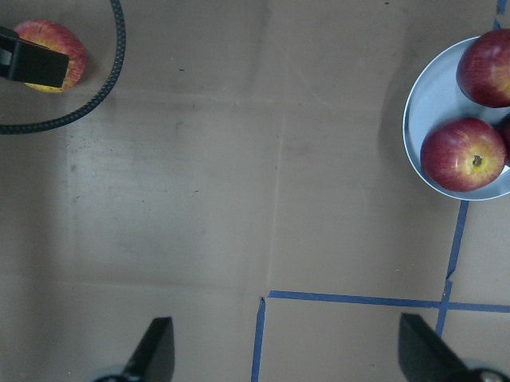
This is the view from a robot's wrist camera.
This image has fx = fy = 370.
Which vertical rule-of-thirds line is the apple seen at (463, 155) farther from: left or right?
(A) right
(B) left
(B)
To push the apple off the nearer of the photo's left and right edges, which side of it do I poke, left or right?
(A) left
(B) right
(A)
